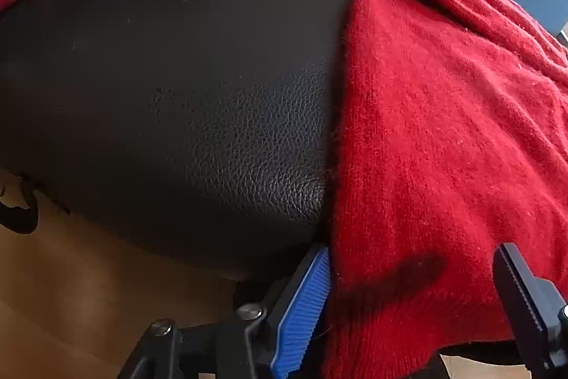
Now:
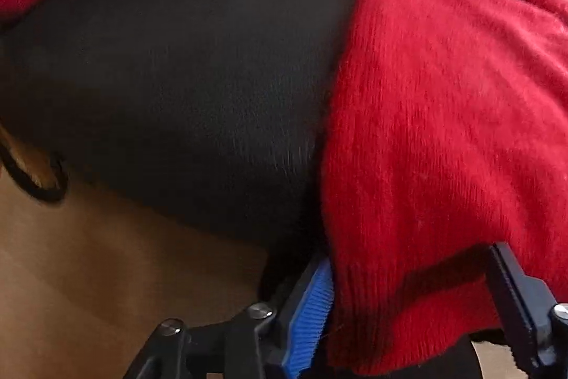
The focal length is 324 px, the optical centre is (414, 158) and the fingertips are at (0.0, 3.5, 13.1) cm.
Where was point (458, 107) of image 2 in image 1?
[442, 156]
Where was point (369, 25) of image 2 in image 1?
[366, 70]
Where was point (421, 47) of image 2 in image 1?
[408, 94]
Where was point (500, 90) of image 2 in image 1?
[473, 136]
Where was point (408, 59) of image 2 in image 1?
[400, 108]
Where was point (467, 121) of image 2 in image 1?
[450, 169]
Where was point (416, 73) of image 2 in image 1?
[407, 123]
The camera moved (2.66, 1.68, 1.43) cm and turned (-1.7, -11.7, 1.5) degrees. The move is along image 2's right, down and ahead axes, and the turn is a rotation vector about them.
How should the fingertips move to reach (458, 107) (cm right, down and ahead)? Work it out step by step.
Match in image 1: (442, 156)
Lens distortion: small
With the camera's turn undone = (442, 156) rotated by (1.7, 11.7, -1.5) degrees = (511, 144)
Parallax in x = 511 - 458 = 53 px
Pixels from centre = 511 - 414 = 97 px
Depth = (focal length * move right - pixels from centre * move ahead) / parallax = (324 * 2.66 - 97 * 1.43) / 53 = (861.84 - 138.71) / 53 = 723.13 / 53 = 13.6 cm
Right of the camera = (x - centre x) * depth / focal length = (458 - 414) * 13.6 / 324 = 1.8 cm
Down from the camera = (y - centre y) * depth / focal length = (107 - 158) * 13.6 / 324 = -2.1 cm
Offset = (right, down, depth) - fingertips = (1.8, -2.1, 13.6) - (0.0, 3.5, 13.1) = (1.8, -5.6, 0.5) cm
Between the fingers? no
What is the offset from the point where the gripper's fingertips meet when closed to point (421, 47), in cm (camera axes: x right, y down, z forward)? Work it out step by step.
Match in image 1: (408, 94)
Lens distortion: small
With the camera's turn undone = (408, 94) rotated by (1.7, 11.7, -1.5) degrees = (473, 82)
Parallax in x = 473 - 421 = 52 px
Pixels from centre = 473 - 414 = 59 px
Depth = (focal length * move right - pixels from centre * move ahead) / parallax = (324 * 2.66 - 59 * 1.43) / 52 = (861.84 - 84.37) / 52 = 777.47 / 52 = 15.0 cm
Right of the camera ~ 0.4 cm
Down from the camera ~ -5.3 cm
Offset = (right, down, depth) - fingertips = (0.4, -5.3, 15.0) - (0.0, 3.5, 13.1) = (0.4, -8.8, 1.9) cm
Between the fingers? no
